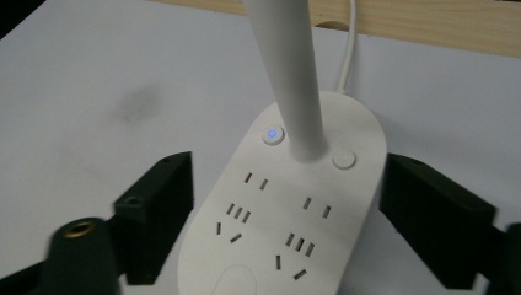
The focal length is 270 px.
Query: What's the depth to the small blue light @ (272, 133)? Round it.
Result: approx. 20 centimetres
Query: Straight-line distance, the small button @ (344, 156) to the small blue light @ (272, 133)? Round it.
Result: approx. 5 centimetres
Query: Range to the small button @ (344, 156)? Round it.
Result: approx. 17 centimetres
